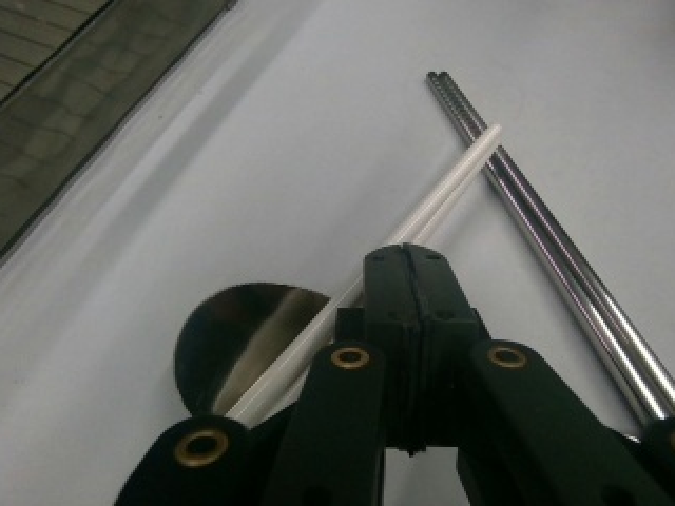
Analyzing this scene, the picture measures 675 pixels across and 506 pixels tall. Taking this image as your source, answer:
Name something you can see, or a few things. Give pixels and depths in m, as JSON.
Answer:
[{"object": "white chopsticks", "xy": [439, 190], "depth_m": 0.133}, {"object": "spoon", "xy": [237, 325], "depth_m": 0.098}]

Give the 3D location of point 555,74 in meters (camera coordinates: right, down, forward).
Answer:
(0.074, -0.060, 0.151)

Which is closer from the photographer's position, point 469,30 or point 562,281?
point 562,281

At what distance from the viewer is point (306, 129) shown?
5.82 inches

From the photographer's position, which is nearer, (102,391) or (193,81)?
(102,391)

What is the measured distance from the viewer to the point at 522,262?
12.2 cm

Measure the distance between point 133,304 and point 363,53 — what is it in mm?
112

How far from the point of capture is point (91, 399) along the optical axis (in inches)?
4.52

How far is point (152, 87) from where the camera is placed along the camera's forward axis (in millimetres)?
159

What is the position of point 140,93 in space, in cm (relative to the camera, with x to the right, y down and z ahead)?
(-6.5, -5.3, 15.4)

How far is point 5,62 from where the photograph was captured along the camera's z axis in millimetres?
114

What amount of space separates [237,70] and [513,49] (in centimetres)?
9.7

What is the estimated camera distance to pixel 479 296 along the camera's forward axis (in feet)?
0.39

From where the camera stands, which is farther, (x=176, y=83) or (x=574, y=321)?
(x=176, y=83)

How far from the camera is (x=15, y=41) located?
0.12 meters

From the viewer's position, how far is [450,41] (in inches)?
6.35

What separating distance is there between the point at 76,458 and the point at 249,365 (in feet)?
0.18

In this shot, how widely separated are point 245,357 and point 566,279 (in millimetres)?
83
